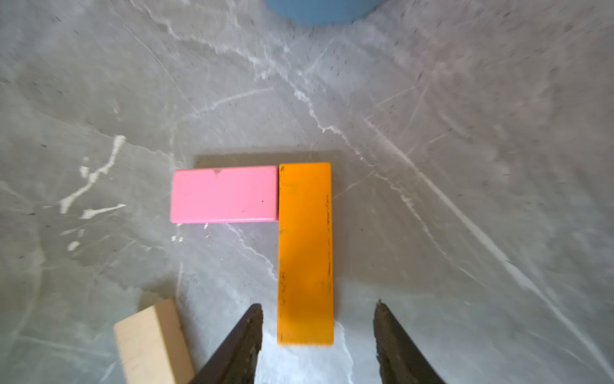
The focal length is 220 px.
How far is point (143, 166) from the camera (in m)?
0.141
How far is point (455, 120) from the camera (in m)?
0.128
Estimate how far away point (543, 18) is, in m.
0.133
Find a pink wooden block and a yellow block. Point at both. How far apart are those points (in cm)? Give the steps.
Pink wooden block: at (216, 195), depth ≈ 11.9 cm
Yellow block: at (305, 322), depth ≈ 10.2 cm
Difference in the image plane ≈ 7.5 cm
Depth difference = 11.9 - 10.2 = 1.7 cm
Straight-line distance = √(difference in the image plane² + depth difference²) = √(7.5² + 1.7²) = 7.7 cm
